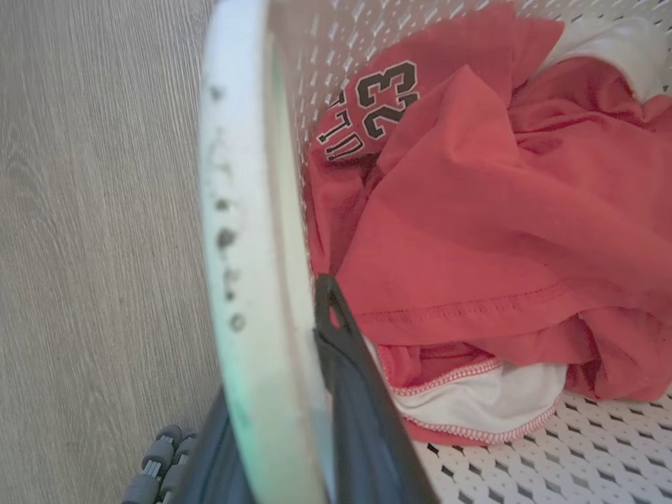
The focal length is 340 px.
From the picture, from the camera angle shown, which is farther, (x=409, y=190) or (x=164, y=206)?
(x=164, y=206)

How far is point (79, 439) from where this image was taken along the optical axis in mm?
335

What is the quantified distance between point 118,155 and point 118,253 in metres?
0.10

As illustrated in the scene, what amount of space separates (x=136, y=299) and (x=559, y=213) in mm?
356

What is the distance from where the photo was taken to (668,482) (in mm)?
143

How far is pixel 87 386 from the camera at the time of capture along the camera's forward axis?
332mm

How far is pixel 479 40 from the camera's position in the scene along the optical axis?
0.476 feet

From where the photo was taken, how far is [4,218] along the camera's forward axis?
310 millimetres

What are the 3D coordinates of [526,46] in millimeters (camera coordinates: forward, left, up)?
(164, -92, 100)

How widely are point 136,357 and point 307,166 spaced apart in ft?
0.96

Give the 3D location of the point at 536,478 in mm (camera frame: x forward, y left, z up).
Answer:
(152, -87, -98)

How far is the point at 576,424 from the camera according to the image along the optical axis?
6.92 inches

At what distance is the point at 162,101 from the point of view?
33.1 centimetres

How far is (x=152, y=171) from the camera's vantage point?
33.1 cm

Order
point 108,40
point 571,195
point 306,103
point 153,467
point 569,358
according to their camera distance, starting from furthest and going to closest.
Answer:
point 108,40, point 153,467, point 569,358, point 306,103, point 571,195

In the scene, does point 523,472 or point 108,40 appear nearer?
point 523,472

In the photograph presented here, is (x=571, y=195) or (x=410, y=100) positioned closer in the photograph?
(x=571, y=195)

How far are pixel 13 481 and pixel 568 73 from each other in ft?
1.95

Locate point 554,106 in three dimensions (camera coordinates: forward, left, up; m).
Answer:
(0.179, -0.113, 0.076)

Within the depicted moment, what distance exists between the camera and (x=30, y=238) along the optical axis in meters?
0.32

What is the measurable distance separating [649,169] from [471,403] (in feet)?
0.46

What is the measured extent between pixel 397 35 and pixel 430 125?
5.2cm

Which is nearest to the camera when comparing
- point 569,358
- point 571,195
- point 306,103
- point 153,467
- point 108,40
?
point 571,195
